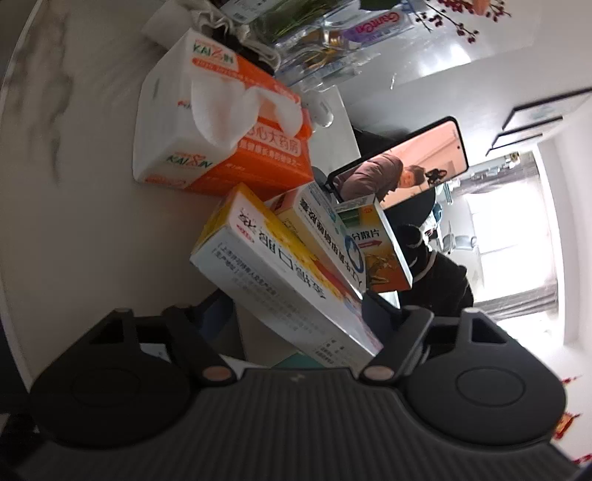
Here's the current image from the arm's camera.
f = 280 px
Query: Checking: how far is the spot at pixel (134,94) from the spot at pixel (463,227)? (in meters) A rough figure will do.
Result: roughly 4.85 m
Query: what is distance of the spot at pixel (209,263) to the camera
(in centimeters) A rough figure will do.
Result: roughly 11 cm
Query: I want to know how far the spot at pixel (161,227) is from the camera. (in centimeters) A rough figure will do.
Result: roughly 17 cm
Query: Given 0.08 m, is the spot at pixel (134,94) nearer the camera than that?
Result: no
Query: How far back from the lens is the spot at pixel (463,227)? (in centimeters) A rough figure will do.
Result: roughly 404 cm
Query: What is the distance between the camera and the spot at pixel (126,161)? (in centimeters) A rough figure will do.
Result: roughly 16 cm
